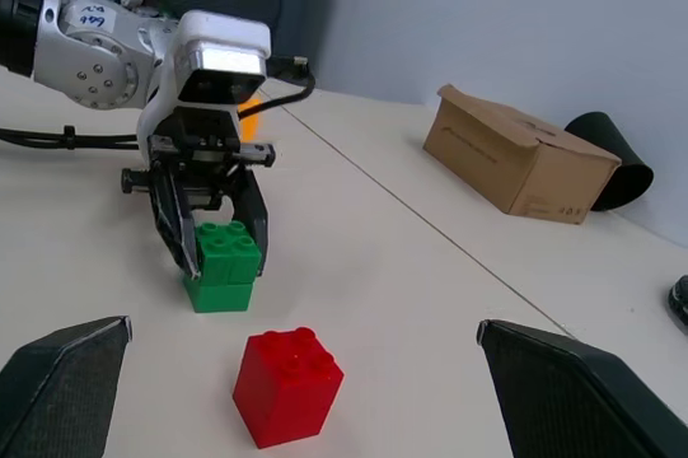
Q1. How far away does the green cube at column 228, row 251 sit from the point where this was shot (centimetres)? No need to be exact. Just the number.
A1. 27

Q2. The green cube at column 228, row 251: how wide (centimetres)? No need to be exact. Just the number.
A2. 3

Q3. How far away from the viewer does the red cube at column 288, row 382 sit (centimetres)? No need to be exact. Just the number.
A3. 20

